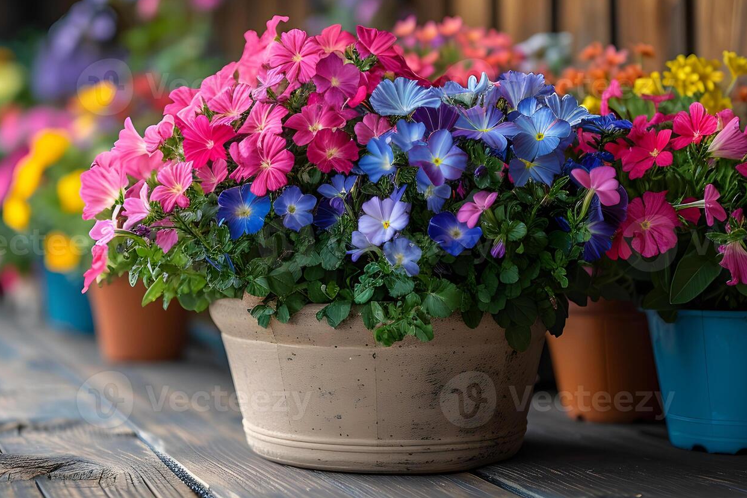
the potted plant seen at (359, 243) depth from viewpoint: 1.276 meters
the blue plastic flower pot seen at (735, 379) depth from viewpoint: 1.427 meters
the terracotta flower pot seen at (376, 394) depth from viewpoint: 1.340 meters
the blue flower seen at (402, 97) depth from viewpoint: 1.290 meters
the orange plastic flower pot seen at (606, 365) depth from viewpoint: 1.590 meters
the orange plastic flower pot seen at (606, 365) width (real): 0.129 meters
